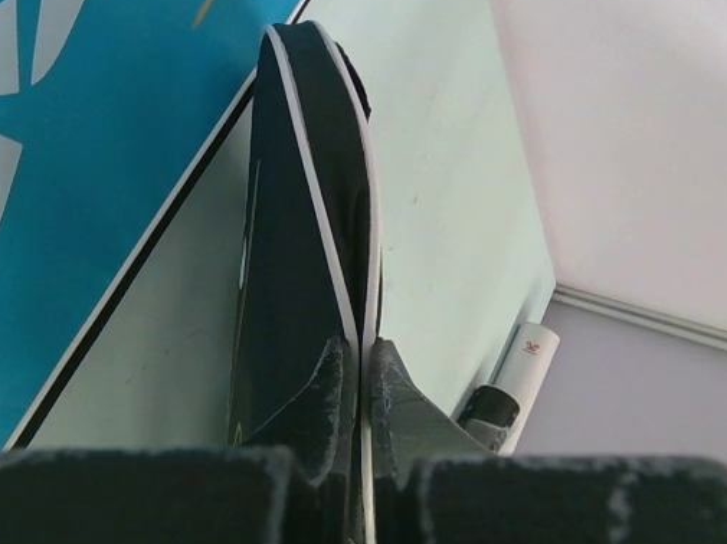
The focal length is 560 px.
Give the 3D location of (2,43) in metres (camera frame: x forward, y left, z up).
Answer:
(0.189, 0.121, 0.076)

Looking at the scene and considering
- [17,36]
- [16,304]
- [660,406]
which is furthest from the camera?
[660,406]

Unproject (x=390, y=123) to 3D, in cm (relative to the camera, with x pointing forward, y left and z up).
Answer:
(44.1, -2.2, 11.6)

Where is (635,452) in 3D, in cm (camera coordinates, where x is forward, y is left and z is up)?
(91.7, -45.3, -30.1)

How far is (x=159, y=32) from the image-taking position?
23.5cm

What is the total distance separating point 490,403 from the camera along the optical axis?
2.507 ft

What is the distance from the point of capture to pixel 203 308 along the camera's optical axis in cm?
33.2

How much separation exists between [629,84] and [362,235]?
1.651 ft

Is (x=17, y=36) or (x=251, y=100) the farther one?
(x=251, y=100)

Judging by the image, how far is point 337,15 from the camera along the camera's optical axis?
0.357 metres

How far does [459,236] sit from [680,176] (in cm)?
26.3

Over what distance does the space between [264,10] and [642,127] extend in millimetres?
463

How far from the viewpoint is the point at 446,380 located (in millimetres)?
698

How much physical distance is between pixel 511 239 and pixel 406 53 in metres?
0.383

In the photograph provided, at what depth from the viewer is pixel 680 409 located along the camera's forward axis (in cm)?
92.0

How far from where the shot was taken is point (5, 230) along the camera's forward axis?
205 mm

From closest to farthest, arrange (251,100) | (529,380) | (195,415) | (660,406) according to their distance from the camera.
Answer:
(251,100) → (195,415) → (529,380) → (660,406)

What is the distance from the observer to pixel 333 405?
0.096 meters

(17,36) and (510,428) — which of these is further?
(510,428)

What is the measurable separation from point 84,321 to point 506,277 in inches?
24.43

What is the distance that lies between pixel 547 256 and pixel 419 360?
1.374ft

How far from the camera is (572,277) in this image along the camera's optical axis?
992 mm
